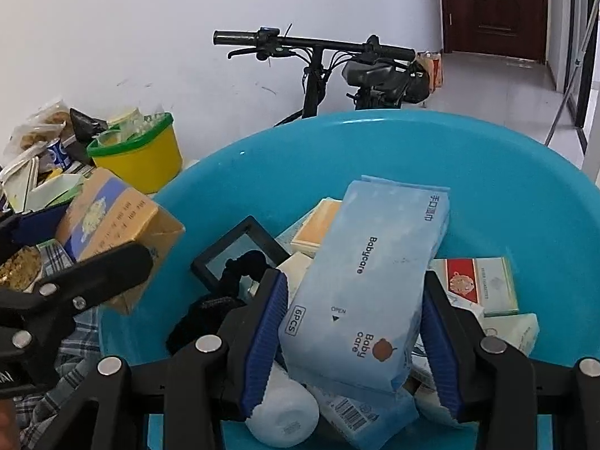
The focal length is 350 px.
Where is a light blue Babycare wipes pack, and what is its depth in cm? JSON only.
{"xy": [349, 327], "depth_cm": 9.9}
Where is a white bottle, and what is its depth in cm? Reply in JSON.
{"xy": [287, 416], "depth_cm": 14.2}
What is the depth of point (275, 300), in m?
0.102
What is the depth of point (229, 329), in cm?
8.6
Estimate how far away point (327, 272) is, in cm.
11.1
